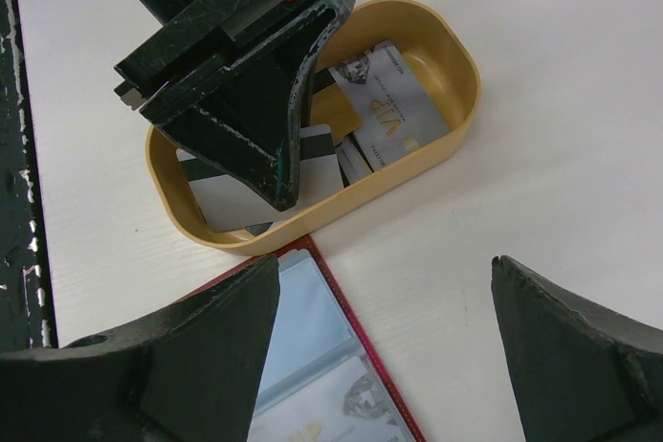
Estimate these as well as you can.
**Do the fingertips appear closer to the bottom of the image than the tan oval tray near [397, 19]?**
yes

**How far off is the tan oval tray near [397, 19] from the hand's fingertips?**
~18.0 cm

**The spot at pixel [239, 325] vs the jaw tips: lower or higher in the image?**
lower

